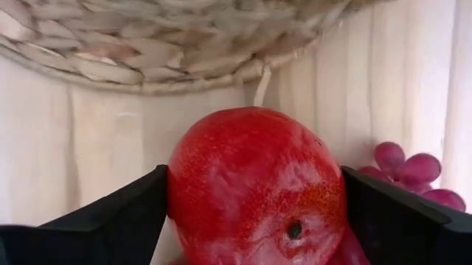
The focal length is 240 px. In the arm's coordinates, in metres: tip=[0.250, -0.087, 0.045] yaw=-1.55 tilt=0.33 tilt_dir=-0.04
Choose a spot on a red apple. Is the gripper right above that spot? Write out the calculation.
Red apple: at (254, 187)
Spot straight below the gripper: (256, 174)
Error right in the picture ~ -0.004 m
Error up in the picture ~ 0.002 m
Picture right, in the arm's axes = (cos(yaw), sin(yaw)) = (cos(-1.55), sin(-1.55)) = (0.021, -1.000)
Picture up, in the arm's axes = (-sin(yaw), cos(yaw)) = (1.000, 0.021)
Move = error right * picture right + error up * picture up = -0.004 * (0.021, -1.000) + 0.002 * (1.000, 0.021) = (0.002, 0.004) m
Target = tip + move = (0.250, -0.087) + (0.002, 0.004) = (0.252, -0.083) m
Length of the move = sqrt(0.002**2 + 0.004**2) = 0.004 m
Lined up (within 0.02 m)? 0.004 < 0.02, so yes
